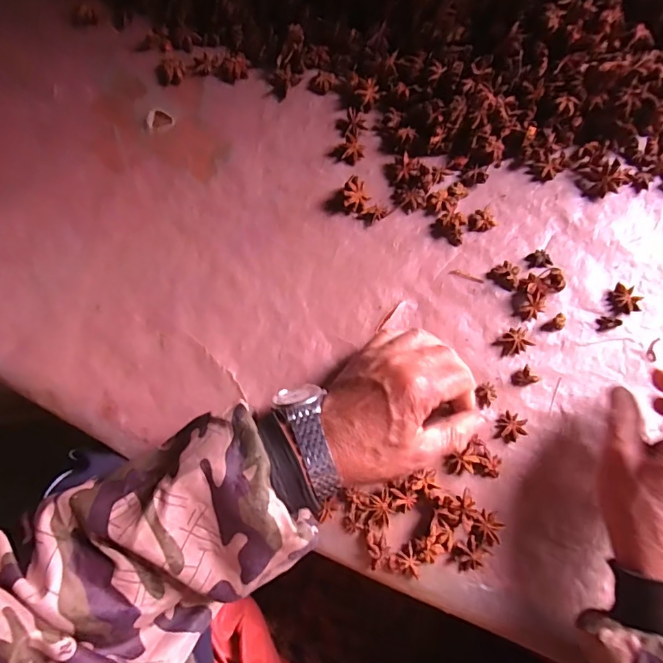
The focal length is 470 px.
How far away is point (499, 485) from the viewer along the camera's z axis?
0.37 metres

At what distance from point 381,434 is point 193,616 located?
7.54 inches

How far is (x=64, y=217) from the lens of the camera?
434mm

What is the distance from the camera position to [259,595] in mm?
551

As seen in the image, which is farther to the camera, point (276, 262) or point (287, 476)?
point (276, 262)

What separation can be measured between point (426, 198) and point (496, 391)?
18.6 centimetres

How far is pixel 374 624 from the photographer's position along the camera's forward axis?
53.0cm

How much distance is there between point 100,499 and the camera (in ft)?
0.95

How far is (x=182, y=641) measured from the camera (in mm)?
321

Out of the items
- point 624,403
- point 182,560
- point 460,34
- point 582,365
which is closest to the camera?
point 182,560

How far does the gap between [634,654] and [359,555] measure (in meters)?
0.18

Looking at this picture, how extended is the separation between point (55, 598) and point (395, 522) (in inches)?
9.00

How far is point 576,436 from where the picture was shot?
38.3 cm

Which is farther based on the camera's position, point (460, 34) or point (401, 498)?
point (460, 34)

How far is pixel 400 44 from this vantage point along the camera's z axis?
1.480 ft

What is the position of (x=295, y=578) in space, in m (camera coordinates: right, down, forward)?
(-0.042, 0.287, 0.543)

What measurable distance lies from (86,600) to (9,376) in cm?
20.5

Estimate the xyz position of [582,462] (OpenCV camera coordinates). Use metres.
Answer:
(0.202, 0.106, 0.379)

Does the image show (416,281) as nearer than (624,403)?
No

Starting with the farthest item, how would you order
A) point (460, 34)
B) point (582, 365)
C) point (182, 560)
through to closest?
point (460, 34) → point (582, 365) → point (182, 560)

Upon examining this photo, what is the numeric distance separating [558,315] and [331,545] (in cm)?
26.9

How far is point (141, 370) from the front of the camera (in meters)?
0.40

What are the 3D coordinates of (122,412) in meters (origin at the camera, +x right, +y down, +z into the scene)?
(-0.171, 0.067, 0.385)
